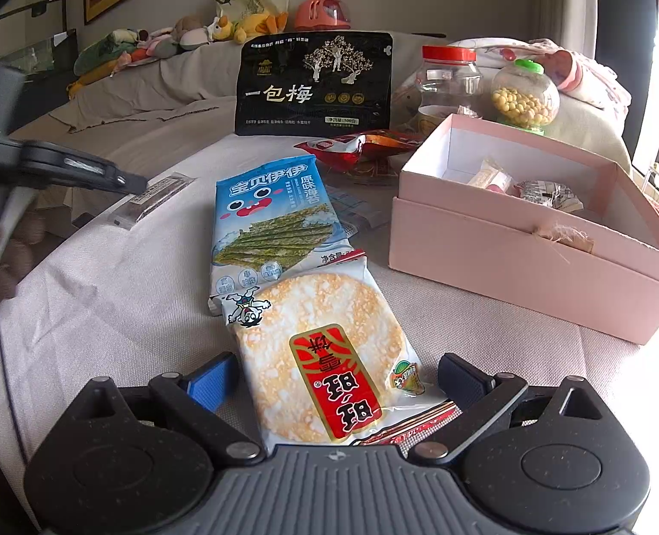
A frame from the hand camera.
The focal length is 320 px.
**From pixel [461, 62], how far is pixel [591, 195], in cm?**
Roughly 20.2cm.

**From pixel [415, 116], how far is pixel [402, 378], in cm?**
Roughly 40.9cm.

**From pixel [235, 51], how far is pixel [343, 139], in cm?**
Roughly 107.0cm.

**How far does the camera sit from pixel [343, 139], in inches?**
Roughly 11.3in.

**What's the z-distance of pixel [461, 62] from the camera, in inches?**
Roughly 10.9in.

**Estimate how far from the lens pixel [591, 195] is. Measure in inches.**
Roughly 9.9in.

